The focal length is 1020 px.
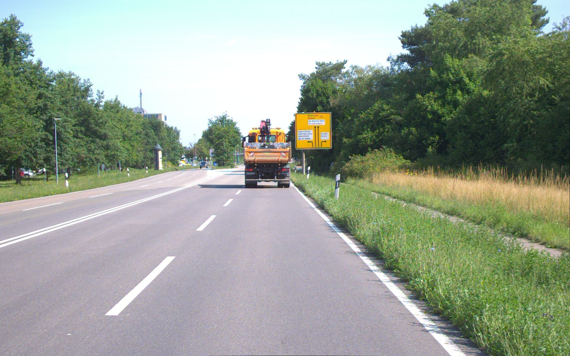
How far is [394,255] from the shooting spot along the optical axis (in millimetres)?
14894

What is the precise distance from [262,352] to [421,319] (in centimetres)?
229

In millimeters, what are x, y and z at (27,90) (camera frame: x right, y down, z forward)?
(-18675, -6084, 74348)

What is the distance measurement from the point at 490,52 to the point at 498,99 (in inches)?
566

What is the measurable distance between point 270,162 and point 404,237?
39.8m

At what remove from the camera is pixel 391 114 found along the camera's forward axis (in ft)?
260

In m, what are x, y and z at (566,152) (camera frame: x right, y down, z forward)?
(15.66, -1.20, 56.25)

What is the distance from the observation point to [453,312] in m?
9.78

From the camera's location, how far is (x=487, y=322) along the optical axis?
8334 millimetres

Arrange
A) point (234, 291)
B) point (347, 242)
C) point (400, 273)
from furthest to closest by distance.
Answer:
point (347, 242), point (400, 273), point (234, 291)

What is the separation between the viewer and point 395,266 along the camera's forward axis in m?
14.1

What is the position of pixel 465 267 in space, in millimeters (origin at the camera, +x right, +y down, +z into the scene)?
(2185, 1110, 12194)

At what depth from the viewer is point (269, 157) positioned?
54070 mm

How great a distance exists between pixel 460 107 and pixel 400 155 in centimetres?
544

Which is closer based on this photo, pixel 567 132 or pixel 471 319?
pixel 471 319

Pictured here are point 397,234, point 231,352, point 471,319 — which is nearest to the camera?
point 231,352

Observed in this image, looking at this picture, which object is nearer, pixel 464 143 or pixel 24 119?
pixel 464 143

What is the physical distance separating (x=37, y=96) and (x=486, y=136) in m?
32.6

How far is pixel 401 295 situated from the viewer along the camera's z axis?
11.5 meters

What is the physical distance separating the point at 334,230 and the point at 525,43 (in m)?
43.8

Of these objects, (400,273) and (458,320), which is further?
(400,273)

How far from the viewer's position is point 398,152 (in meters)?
73.2

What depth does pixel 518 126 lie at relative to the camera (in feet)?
203
